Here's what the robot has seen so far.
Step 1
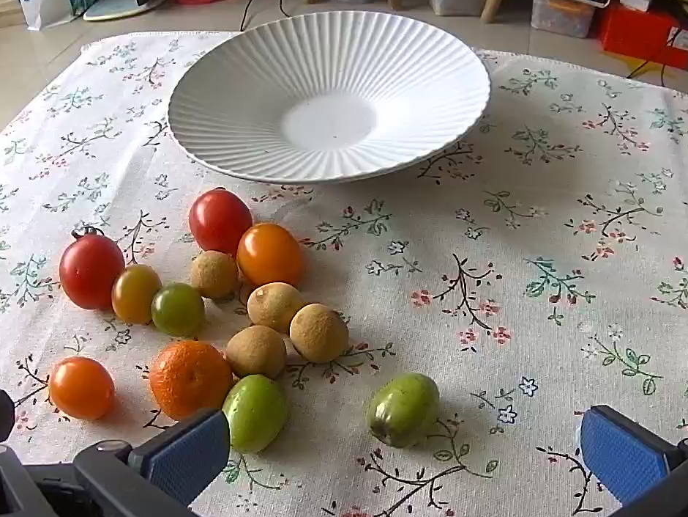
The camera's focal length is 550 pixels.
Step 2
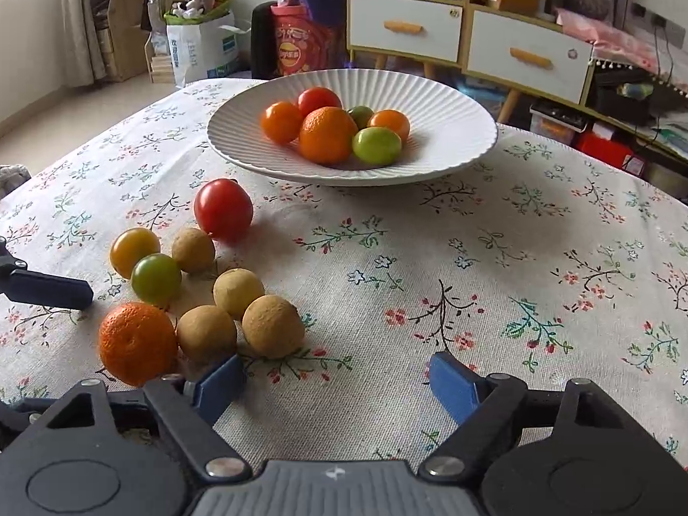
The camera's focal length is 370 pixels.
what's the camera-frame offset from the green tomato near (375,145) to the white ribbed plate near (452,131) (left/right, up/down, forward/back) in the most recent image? 6.0 cm to the right, 2.1 cm up, 2.0 cm forward
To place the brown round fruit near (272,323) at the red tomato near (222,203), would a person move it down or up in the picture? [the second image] Up
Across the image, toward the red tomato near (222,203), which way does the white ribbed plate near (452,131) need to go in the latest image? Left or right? Left
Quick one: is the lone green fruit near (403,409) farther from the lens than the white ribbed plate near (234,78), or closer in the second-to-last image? Closer
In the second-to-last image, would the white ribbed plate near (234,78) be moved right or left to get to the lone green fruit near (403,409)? Right
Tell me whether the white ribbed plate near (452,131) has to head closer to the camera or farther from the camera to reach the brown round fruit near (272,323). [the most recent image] Closer
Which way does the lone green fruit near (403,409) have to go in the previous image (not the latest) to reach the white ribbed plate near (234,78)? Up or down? Up
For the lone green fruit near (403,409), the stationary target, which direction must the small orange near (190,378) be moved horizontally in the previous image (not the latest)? Right
